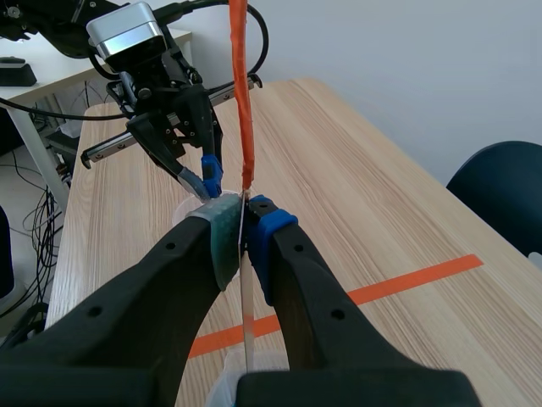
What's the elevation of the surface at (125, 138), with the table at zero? 19.8 centimeters
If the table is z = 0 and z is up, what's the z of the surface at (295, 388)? 30.0 centimeters
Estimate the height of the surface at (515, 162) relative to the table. 4.5 centimeters
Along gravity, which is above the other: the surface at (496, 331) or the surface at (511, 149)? the surface at (511, 149)
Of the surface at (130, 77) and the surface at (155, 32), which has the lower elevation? the surface at (130, 77)
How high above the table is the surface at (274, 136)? 0.0 centimeters
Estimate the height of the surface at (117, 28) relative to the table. 29.0 centimeters
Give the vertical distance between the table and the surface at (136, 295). 28.7 centimeters
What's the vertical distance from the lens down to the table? 34.7 centimeters
